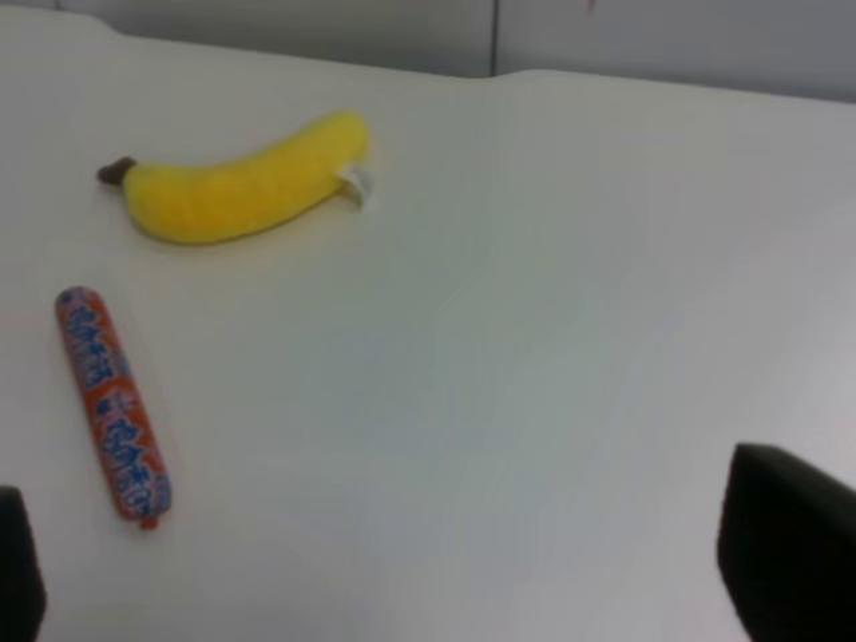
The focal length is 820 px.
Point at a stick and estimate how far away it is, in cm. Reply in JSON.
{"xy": [114, 403], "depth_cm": 43.5}
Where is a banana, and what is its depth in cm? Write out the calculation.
Location: (234, 185)
Edge pixels: (127, 211), (368, 157)
Apparent span = √((368 - 127)² + (211 - 157)²) = 247 px
True span ≈ 17.0 cm
Distance from the camera = focal length · true span / apparent span = 820 · 17.0 / 247 = 56.4 cm
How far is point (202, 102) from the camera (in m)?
0.646
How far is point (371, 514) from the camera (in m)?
0.418
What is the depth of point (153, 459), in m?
0.417
